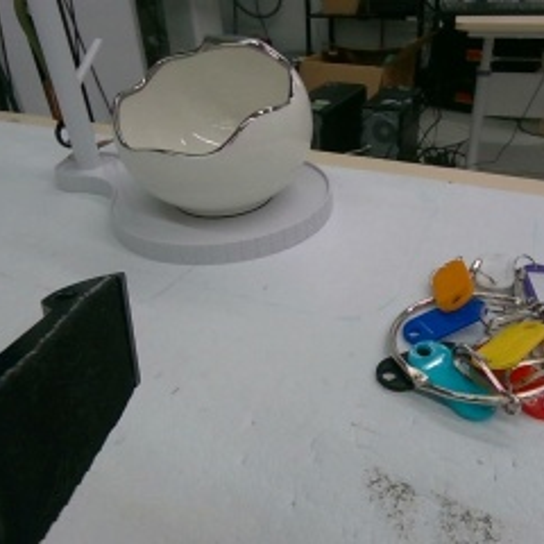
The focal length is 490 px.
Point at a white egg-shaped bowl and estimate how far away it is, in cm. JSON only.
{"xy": [214, 119], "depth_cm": 38.2}
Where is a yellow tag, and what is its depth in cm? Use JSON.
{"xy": [506, 350], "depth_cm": 22.3}
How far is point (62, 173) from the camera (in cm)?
42.2
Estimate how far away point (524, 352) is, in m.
0.218
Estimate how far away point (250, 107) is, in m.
0.373
